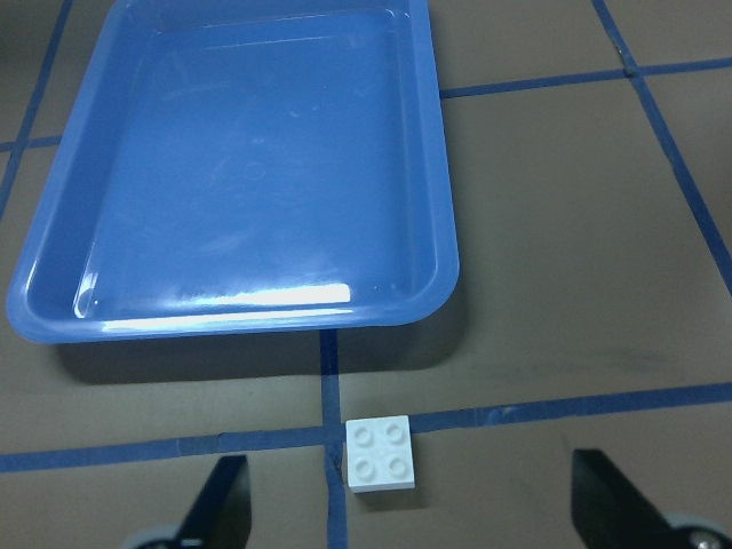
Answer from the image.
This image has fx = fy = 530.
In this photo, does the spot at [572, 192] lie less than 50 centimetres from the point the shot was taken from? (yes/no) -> yes
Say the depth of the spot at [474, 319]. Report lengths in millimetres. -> roughly 309 millimetres
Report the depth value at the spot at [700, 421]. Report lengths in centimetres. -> roughly 27.1 centimetres
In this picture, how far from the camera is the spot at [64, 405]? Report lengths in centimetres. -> roughly 30.5 centimetres
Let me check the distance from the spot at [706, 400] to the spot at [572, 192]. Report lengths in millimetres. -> roughly 146 millimetres
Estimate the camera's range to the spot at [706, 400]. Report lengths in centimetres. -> roughly 27.5 centimetres
